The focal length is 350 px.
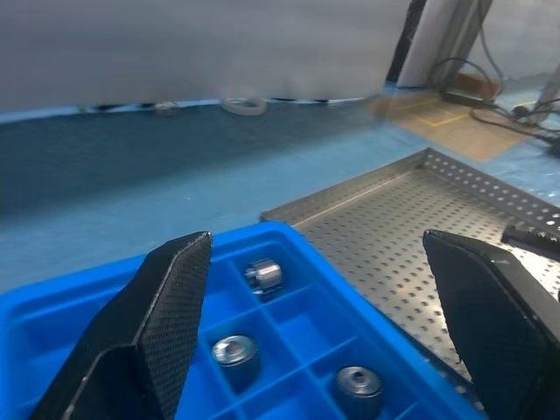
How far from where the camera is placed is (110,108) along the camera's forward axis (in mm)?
567

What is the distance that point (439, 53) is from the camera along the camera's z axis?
1.077 metres

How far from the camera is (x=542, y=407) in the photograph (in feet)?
0.201

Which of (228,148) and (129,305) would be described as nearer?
(129,305)

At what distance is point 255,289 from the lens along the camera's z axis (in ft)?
0.981

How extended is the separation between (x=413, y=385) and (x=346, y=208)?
0.275 meters

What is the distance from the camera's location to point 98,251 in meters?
0.339

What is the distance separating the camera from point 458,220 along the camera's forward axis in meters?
0.484

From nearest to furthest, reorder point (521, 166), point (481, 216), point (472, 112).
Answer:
point (481, 216) < point (521, 166) < point (472, 112)

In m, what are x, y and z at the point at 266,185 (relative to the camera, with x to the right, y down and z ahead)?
(-0.020, -0.039, 0.479)

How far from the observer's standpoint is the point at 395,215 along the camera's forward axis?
1.538 feet

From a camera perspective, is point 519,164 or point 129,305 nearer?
point 129,305

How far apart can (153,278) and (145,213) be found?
0.347 m

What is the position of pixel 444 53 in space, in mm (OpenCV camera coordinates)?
(520, -506, 1072)

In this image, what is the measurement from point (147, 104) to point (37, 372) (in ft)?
1.614

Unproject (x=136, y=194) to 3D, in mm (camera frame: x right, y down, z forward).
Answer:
(-176, -23, 419)

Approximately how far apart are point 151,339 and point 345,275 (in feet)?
1.021

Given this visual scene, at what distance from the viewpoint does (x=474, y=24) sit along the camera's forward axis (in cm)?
105.1

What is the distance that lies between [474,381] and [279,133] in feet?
1.937

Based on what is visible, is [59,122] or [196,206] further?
[59,122]

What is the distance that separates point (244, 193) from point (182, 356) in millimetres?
383

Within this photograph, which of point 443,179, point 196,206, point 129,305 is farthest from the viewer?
point 443,179

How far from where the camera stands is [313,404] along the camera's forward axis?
0.724 feet
